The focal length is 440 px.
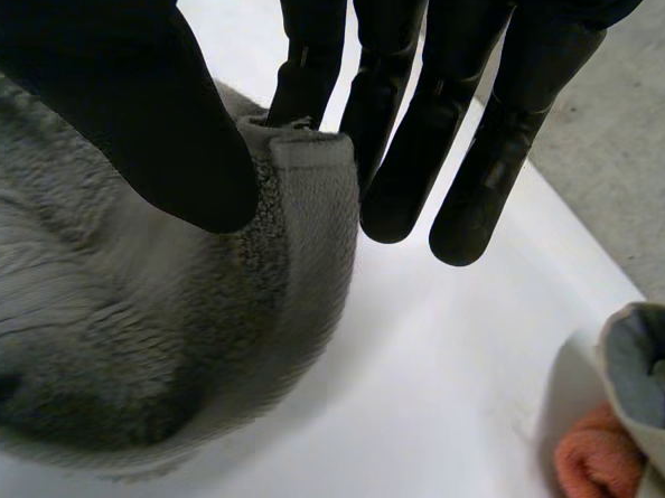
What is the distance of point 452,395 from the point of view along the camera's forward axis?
249 millimetres

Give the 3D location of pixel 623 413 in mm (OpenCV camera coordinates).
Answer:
(137, 78, 208)

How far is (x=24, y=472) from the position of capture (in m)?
0.130

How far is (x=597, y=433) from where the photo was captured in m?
0.234

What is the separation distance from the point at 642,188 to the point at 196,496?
57.8 centimetres

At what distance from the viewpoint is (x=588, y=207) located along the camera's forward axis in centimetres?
56.5

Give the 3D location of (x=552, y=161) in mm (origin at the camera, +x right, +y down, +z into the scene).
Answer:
(287, -114, 580)

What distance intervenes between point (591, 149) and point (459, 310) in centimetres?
37.9

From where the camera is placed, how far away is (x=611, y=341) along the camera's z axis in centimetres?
28.5

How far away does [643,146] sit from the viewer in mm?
514

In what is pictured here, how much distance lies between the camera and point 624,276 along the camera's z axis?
54.6 centimetres

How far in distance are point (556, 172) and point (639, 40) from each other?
0.538 feet

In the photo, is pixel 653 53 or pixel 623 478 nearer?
pixel 623 478

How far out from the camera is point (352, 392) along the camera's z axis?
213 millimetres

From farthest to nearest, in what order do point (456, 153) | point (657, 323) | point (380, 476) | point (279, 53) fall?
point (456, 153) > point (279, 53) > point (657, 323) > point (380, 476)

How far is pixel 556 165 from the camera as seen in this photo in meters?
0.577

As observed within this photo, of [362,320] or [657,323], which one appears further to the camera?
[657,323]

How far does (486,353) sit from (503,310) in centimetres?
5.5

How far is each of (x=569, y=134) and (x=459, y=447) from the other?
0.473 meters

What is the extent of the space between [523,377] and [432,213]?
5.39 inches

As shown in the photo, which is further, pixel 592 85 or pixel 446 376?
pixel 592 85

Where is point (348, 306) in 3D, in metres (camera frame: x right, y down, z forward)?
(0.009, 0.032, 0.245)

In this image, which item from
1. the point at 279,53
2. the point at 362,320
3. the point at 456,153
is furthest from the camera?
the point at 456,153
